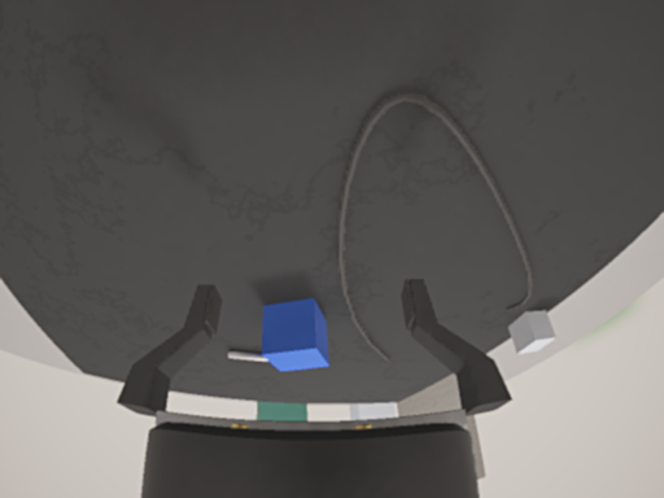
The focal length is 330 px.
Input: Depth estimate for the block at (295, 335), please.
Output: 20.8 centimeters.
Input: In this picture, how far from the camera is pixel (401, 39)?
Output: 9.6 centimeters.
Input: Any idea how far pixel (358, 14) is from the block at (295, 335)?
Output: 18.1 centimeters.
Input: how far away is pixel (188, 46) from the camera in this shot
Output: 9.1 centimeters.
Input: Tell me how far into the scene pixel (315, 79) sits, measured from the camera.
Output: 10.7 centimeters.
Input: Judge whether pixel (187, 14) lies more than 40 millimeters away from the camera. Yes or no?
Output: Yes.
